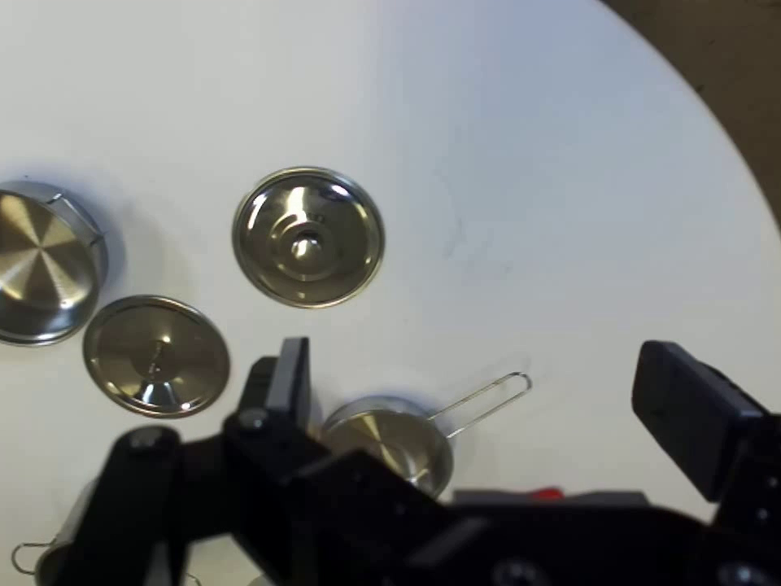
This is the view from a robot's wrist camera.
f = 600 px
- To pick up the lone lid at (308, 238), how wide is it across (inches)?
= 3.6
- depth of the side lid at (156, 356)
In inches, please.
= 15.8
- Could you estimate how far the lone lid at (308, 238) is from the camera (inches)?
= 14.1
